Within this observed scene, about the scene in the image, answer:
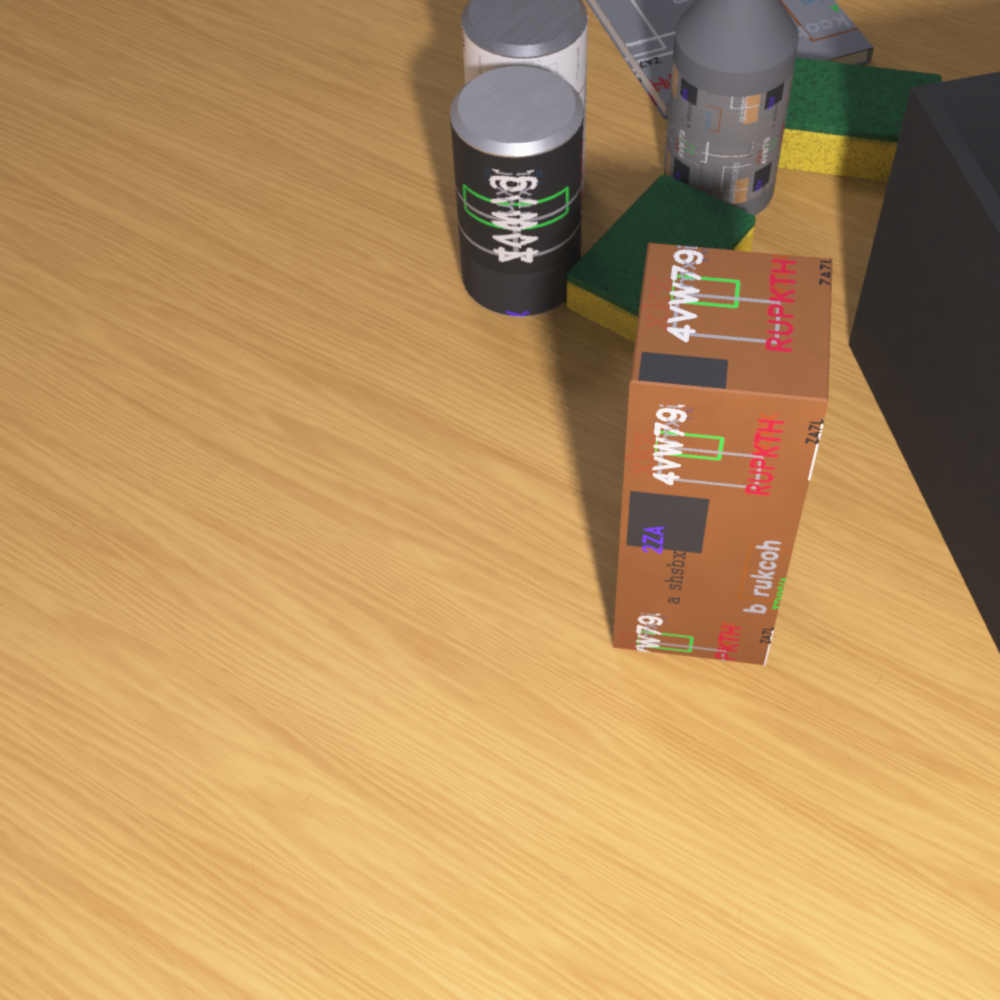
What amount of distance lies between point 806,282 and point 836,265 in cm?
28.2

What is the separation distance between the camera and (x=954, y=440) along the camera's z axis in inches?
26.52

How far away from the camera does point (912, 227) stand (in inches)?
26.46

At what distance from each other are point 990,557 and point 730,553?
0.458 ft

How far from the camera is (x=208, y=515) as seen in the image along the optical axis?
0.731 meters

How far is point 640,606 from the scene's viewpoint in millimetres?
646

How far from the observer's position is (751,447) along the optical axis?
543 millimetres

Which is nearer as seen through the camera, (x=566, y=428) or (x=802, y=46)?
(x=566, y=428)

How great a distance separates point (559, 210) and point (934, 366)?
0.201m

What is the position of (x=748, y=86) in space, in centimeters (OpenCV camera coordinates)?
(12.9, -21.4, 75.9)

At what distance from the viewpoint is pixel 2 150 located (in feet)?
2.932

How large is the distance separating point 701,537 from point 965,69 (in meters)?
0.471

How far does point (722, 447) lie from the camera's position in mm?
546

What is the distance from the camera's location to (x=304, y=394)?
774 mm

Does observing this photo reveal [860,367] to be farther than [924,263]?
Yes

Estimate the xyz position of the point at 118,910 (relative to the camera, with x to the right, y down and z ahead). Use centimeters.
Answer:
(-16.0, 17.2, 61.5)
